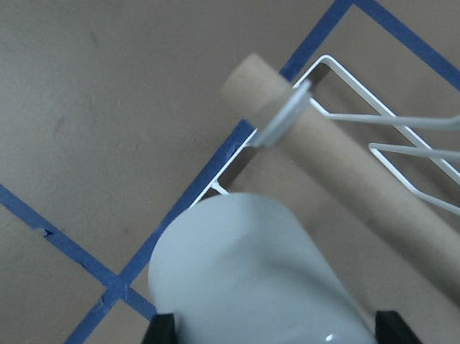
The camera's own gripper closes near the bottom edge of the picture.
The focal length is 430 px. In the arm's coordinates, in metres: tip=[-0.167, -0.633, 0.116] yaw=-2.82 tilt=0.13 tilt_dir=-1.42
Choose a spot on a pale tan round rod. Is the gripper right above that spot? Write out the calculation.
Pale tan round rod: pixel (380, 194)
Where the gripper would land: (273, 330)
Error right in the image ≈ 0.021 m
Error up in the image ≈ 0.052 m
Image right, in the arm's axes = (cos(yaw), sin(yaw)) = (cos(-2.82), sin(-2.82)) = (-0.949, -0.316)
Image up, in the arm's axes = (-sin(yaw), cos(yaw)) = (0.316, -0.949)
Move = error right * image right + error up * image up = 0.021 * (-0.949, -0.316) + 0.052 * (0.316, -0.949) = (-0.003, -0.056) m
Goal = tip + move = (-0.167, -0.633) + (-0.003, -0.056) = (-0.170, -0.689) m
Length of the move = sqrt((-0.003)^2 + (-0.056)^2) = 0.056 m
Lined up (within 0.02 m)? 0.056 >= 0.02, so no
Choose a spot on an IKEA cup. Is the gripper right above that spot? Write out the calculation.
IKEA cup: pixel (259, 296)
Where the gripper would land: (273, 330)
Error right in the image ≈ -0.006 m
Error up in the image ≈ 0.019 m
Image right, in the arm's axes = (cos(yaw), sin(yaw)) = (cos(-2.82), sin(-2.82)) = (-0.949, -0.316)
Image up, in the arm's axes = (-sin(yaw), cos(yaw)) = (0.316, -0.949)
Move = error right * image right + error up * image up = -0.006 * (-0.949, -0.316) + 0.019 * (0.316, -0.949) = (0.012, -0.016) m
Goal = tip + move = (-0.167, -0.633) + (0.012, -0.016) = (-0.155, -0.649) m
Length of the move = sqrt(0.012^2 + (-0.016)^2) = 0.02000 m
Lined up (within 0.02 m)? 0.02000 >= 0.02, so no
